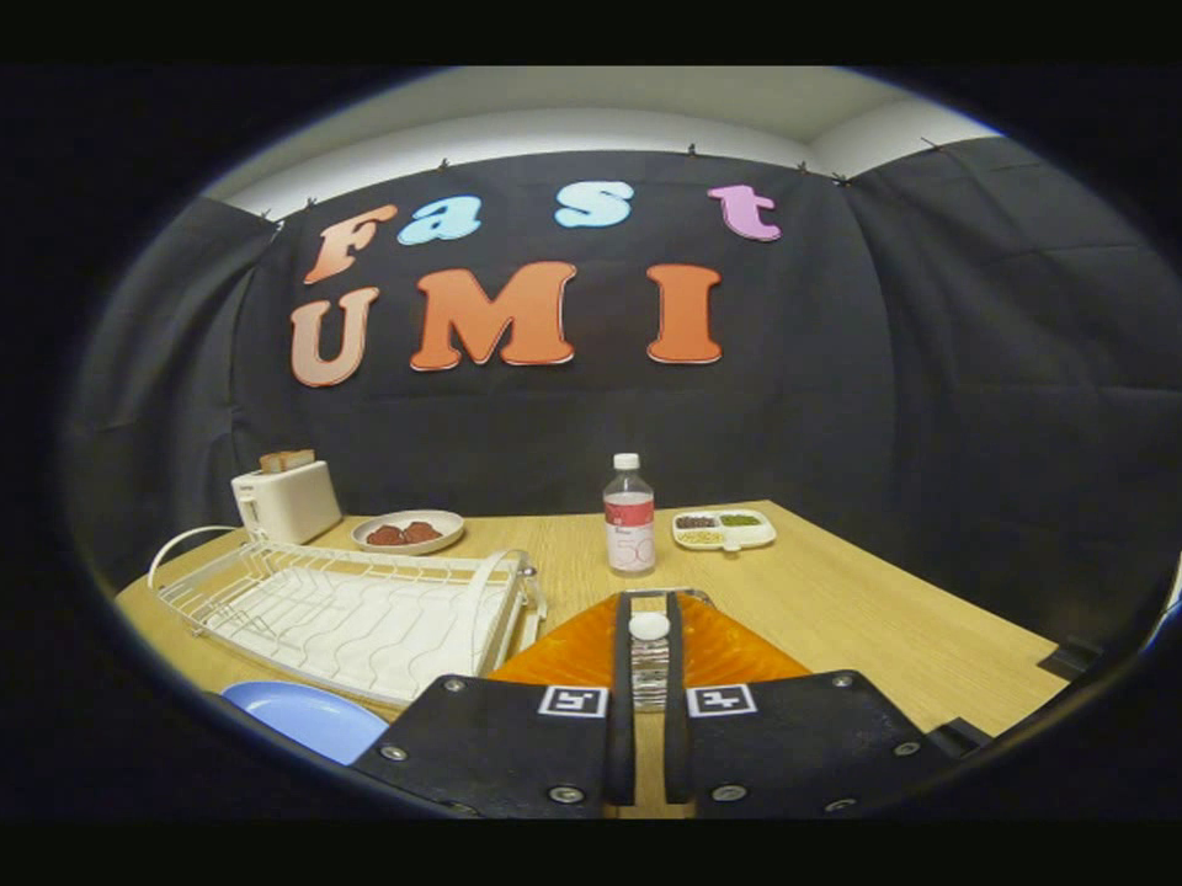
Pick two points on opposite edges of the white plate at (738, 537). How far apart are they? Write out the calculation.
Real size ~ 16.0 cm
Edges: (671, 529), (775, 529)
Apparent size = 775 - 671 = 104 px
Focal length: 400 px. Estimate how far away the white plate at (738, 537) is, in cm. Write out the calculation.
Distance from the camera = focal length * real size / apparent size = 400 * 16.0 / 104 = 61.5 cm
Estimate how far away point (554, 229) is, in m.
0.706
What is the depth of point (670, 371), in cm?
76.5
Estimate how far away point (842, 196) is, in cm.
75.0
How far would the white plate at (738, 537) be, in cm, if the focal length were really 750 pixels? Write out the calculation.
Distance from the camera = focal length * real size / apparent size = 750 * 16.0 / 104 = 115.4 cm
